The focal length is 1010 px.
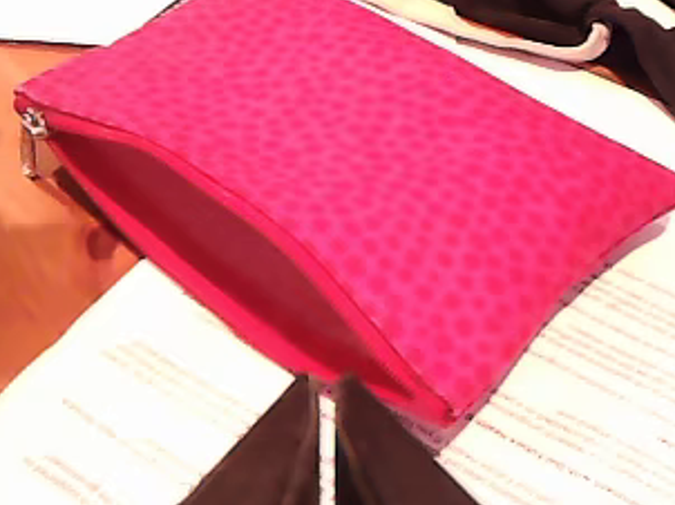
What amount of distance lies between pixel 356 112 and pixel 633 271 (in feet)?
0.368

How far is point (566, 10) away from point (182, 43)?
16.8 centimetres

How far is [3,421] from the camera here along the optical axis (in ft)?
0.999

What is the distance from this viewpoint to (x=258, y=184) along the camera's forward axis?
1.024 ft

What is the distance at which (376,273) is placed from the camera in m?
0.294

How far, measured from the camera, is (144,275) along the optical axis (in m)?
0.345

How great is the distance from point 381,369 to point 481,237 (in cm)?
5.1

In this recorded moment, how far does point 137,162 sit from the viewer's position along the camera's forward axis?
332 mm

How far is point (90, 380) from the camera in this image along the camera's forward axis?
1.036 ft

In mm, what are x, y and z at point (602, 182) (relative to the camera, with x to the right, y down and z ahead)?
(87, -23, 335)

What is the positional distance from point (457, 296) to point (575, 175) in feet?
0.221

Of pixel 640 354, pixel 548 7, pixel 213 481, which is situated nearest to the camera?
pixel 213 481

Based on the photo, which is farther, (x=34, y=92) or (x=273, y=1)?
(x=273, y=1)

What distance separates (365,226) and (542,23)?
18.6 cm

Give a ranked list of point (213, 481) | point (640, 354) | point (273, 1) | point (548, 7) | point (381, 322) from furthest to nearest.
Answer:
point (548, 7) → point (273, 1) → point (640, 354) → point (381, 322) → point (213, 481)

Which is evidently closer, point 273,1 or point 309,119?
point 309,119

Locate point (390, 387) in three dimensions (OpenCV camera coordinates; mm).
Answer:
(15, 39, 296)

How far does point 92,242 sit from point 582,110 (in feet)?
0.670

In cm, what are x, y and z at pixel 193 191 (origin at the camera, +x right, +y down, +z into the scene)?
(-4.6, -2.0, 32.3)

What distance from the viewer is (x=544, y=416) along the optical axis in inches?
12.46

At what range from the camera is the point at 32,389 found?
312 millimetres

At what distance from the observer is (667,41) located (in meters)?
0.415

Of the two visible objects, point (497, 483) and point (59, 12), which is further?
point (59, 12)
